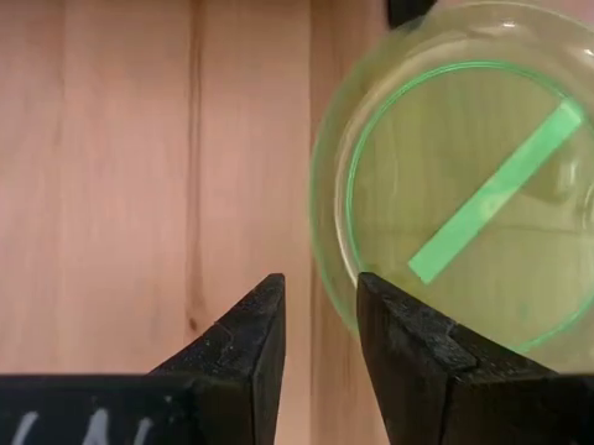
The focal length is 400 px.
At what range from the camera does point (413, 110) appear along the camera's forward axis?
0.164 m

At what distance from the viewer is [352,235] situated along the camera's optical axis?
0.157 meters

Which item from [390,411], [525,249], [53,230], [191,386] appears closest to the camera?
[191,386]

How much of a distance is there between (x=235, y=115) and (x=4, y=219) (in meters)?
0.092

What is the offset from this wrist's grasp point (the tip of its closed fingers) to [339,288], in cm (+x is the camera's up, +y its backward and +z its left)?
(-0.5, -4.6, -0.9)

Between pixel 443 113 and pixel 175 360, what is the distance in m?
0.147

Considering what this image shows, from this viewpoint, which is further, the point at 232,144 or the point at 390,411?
the point at 232,144

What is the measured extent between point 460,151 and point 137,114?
0.128m

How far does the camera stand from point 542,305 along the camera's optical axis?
0.550 ft

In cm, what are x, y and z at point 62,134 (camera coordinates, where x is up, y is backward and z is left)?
(3.3, -14.4, 8.6)

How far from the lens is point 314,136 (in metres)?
0.157

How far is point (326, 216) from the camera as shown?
0.156m

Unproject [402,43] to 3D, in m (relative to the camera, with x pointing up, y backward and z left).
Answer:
(0.073, -0.164, -0.043)

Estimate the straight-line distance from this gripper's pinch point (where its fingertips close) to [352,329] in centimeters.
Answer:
5.4

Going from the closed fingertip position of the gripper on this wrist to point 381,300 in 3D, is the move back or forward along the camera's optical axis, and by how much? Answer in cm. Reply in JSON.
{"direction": "back", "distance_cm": 2.3}

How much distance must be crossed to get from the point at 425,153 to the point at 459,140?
0.016 meters

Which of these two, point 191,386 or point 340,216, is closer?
point 191,386

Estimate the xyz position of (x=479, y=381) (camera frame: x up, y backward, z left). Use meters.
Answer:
(-0.021, -0.053, -0.024)

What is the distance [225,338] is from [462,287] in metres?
0.123

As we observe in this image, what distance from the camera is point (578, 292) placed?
0.171m

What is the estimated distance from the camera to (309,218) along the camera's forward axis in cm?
15.5

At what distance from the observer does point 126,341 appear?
14.5 centimetres

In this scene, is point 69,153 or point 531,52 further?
point 531,52

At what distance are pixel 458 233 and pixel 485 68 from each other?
0.070 meters

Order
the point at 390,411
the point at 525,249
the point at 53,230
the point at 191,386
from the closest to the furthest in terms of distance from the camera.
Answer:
1. the point at 191,386
2. the point at 390,411
3. the point at 53,230
4. the point at 525,249

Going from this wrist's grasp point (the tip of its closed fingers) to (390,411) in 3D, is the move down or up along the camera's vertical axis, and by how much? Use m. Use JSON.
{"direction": "down", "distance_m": 0.018}

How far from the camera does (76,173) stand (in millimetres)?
144
